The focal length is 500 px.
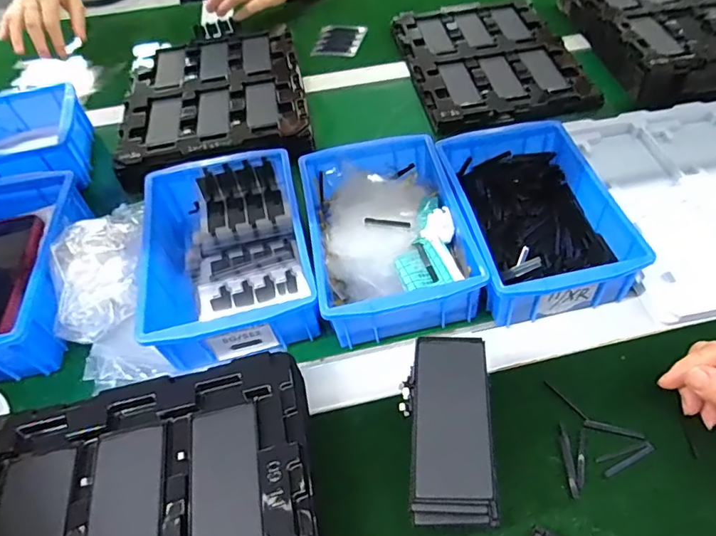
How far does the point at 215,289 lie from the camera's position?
1.470 feet

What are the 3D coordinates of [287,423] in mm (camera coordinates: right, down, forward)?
(-46, 105, 344)

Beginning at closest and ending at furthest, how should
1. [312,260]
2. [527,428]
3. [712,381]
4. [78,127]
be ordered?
[712,381]
[527,428]
[312,260]
[78,127]

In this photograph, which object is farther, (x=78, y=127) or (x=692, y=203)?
(x=78, y=127)

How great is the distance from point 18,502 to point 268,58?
1.906ft

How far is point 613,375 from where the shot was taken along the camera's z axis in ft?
1.222

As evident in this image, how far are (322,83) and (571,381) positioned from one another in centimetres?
52.7

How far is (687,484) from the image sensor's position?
318 millimetres

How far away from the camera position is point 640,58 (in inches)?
24.13

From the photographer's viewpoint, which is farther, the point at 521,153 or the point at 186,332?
the point at 521,153

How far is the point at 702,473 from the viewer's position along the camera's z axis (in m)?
0.320

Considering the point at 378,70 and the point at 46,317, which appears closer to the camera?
the point at 46,317

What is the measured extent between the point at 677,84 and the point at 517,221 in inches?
12.51

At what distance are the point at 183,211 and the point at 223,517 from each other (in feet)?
1.056

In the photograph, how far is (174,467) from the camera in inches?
13.51

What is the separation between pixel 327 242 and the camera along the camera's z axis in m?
0.457

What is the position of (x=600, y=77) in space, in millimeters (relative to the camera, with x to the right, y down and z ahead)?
(332, -260, 655)

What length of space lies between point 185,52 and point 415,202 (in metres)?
0.468

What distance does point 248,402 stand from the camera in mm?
362

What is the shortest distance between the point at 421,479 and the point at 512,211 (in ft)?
0.944

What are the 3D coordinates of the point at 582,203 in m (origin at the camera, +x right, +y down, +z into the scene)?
(0.220, -0.063, 0.468)

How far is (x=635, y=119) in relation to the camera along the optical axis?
0.570 m

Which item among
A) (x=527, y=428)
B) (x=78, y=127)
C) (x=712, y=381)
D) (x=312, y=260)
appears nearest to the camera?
(x=712, y=381)
